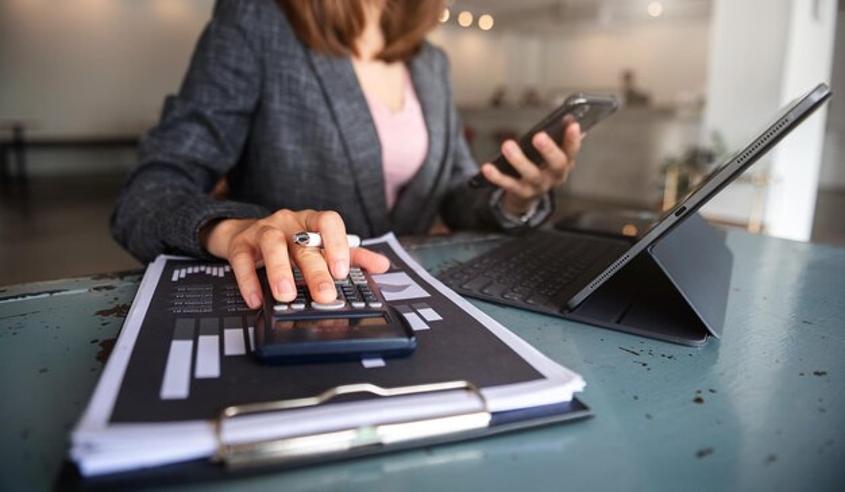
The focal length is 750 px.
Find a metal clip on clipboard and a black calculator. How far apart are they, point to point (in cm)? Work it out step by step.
Metal clip on clipboard: at (344, 435), depth ≈ 32.0 cm
Black calculator: at (331, 325), depth ≈ 38.9 cm
Difference in the image plane ≈ 4.3 cm
Depth difference = 38.9 - 32.0 = 6.9 cm
Straight-line distance = √(difference in the image plane² + depth difference²) = √(4.3² + 6.9²) = 8.1 cm
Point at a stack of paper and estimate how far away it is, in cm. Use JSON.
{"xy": [220, 369], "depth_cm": 35.6}
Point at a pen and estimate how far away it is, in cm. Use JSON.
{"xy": [319, 241], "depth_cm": 46.8}
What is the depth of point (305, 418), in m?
0.316
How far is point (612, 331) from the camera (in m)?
0.475
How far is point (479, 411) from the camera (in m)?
0.337
